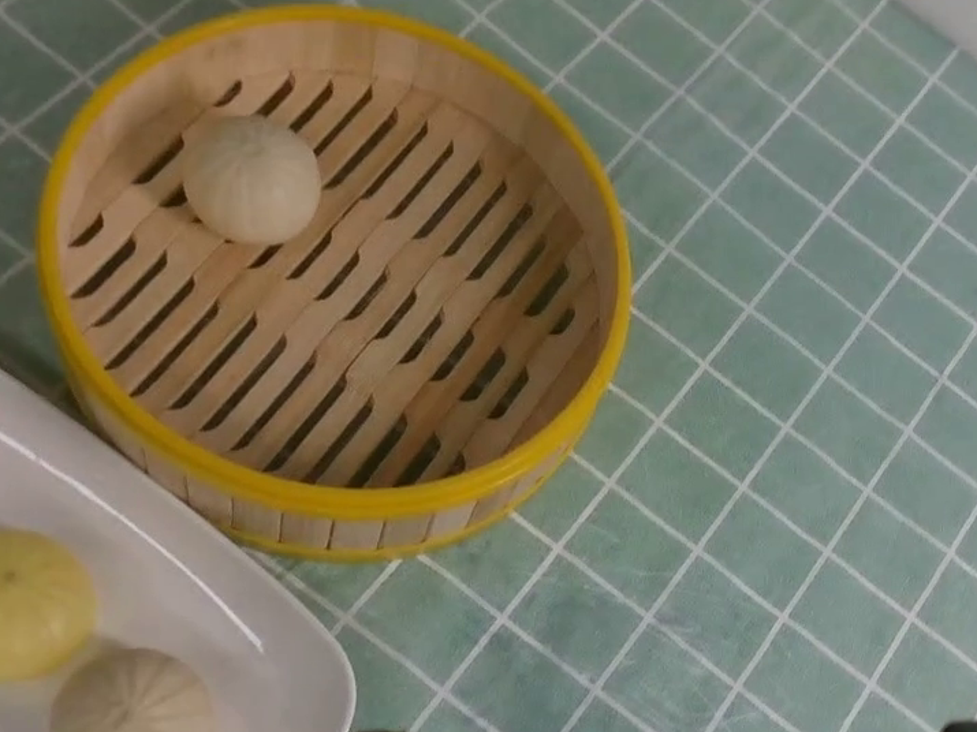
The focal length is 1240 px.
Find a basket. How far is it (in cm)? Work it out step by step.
Location: (343, 378)
Edges: (91, 98), (570, 448)
Apparent span = sqrt((570 - 91)^2 + (448 - 98)^2) = 593 px
Actual span: about 22.1 cm
Depth = focal length * actual span / apparent span = 1240 * 22.1 / 593 = 46.2 cm
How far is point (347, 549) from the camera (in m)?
0.478
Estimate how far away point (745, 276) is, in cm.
59.9
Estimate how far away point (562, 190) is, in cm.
54.1
